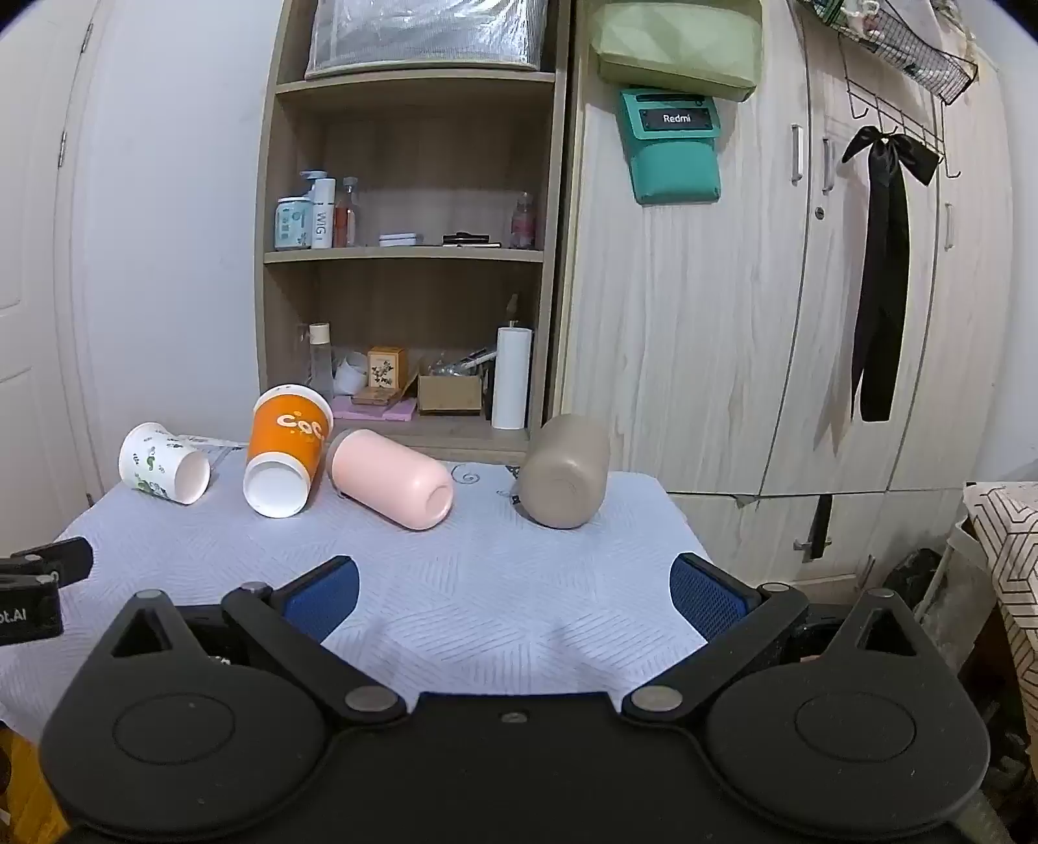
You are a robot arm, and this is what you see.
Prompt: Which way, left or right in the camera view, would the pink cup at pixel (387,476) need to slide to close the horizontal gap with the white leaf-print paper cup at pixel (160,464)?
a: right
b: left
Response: b

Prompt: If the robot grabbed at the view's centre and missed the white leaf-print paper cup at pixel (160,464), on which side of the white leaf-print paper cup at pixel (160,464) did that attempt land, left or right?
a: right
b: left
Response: a

